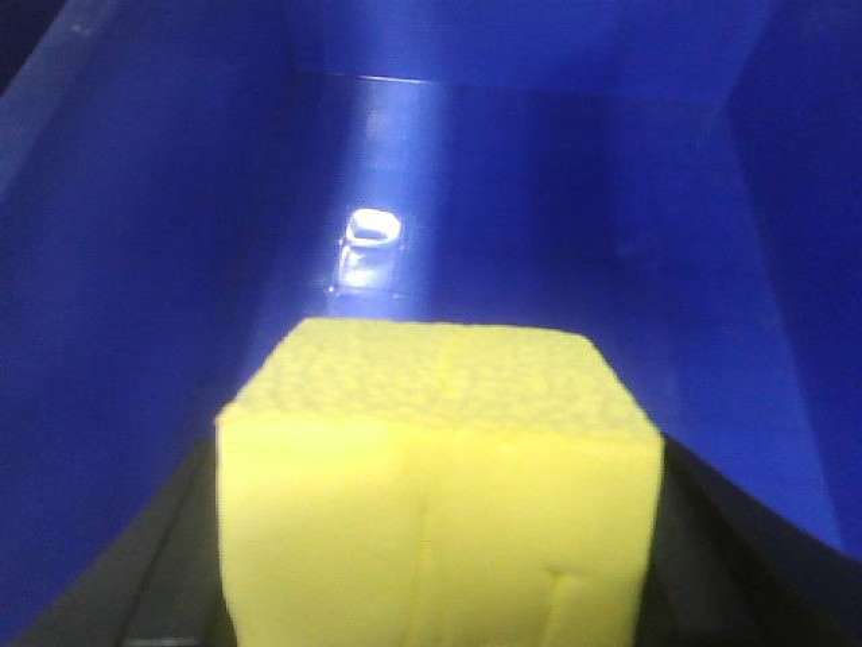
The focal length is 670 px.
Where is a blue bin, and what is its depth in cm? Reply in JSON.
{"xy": [629, 174], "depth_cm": 44.6}
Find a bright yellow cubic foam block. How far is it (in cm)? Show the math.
Location: (435, 484)
Endpoints: (218, 483), (659, 483)
Size in pixels = 659 − 218 = 441 px
True size ≈ 5.0 cm
Depth = focal length × true size ÷ size in pixels = 670 × 5.0 ÷ 441 = 7.6 cm
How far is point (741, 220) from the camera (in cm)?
41.9
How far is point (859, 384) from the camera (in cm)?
29.9
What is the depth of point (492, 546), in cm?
7.7
